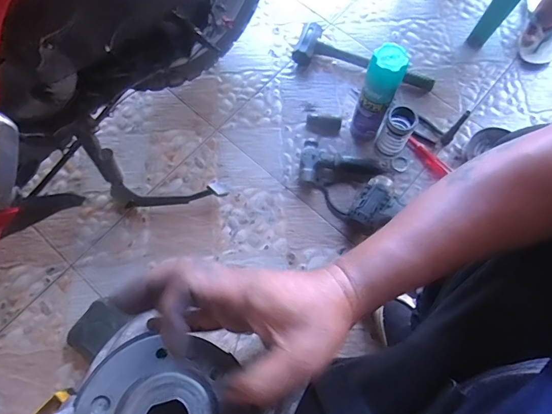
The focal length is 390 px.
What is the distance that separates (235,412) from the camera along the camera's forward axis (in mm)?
273

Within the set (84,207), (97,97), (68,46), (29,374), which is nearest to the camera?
(68,46)

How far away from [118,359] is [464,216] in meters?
0.264

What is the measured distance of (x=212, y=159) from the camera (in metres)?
0.857

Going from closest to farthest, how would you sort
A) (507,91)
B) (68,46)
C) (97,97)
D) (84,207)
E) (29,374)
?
1. (68,46)
2. (97,97)
3. (29,374)
4. (84,207)
5. (507,91)

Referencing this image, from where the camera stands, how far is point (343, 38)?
962 millimetres

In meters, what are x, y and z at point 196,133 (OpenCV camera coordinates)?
(-0.175, -0.166, 0.875)

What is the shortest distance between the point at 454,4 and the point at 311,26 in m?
0.427

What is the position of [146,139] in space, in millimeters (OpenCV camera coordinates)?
(-284, -151, 878)

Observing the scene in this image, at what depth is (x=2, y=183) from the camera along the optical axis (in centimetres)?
42.8

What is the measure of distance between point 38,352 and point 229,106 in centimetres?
61.3

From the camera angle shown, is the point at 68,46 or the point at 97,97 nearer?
the point at 68,46

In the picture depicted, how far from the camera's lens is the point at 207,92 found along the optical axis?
2.984ft

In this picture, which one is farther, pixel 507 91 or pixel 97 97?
pixel 507 91

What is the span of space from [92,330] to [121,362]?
506mm

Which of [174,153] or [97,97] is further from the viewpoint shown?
[174,153]

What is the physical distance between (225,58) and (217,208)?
1.266 feet

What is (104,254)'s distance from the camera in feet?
2.626

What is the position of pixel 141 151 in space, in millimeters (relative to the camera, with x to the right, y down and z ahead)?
(-293, -123, 868)

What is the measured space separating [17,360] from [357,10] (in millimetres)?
1085

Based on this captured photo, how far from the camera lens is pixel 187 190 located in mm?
839

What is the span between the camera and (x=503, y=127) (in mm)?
874

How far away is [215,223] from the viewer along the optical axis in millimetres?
812
